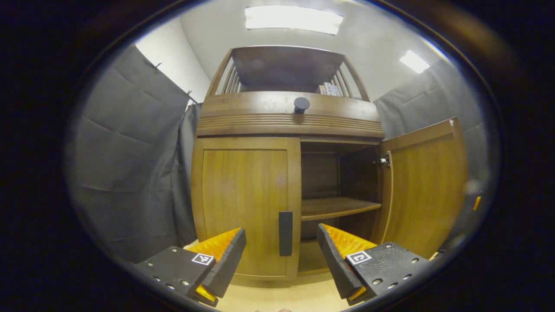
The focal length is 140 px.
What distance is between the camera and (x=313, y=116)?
1.289ft

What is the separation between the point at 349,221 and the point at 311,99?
2.125 ft

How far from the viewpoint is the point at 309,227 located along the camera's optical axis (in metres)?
0.635

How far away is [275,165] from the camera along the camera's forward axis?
0.368 m

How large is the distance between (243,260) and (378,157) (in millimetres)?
607

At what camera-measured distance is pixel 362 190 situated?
0.497 meters

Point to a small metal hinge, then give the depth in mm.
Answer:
(382,160), 370 mm

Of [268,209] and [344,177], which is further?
[344,177]

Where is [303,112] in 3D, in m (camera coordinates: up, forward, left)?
(0.153, 0.386, -0.077)

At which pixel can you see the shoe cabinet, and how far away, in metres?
[277,125], 0.382 metres

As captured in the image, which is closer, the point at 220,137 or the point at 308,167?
the point at 220,137

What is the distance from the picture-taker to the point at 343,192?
0.671 metres

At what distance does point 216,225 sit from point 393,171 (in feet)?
1.868

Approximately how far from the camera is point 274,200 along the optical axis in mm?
350

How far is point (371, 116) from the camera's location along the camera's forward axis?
0.402 metres

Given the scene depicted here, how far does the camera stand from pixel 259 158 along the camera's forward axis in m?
0.369

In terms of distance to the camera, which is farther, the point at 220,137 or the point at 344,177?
the point at 344,177

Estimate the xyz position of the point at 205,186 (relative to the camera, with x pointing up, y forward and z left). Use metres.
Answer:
(-0.091, 0.345, 0.202)

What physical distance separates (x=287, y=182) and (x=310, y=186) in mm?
409
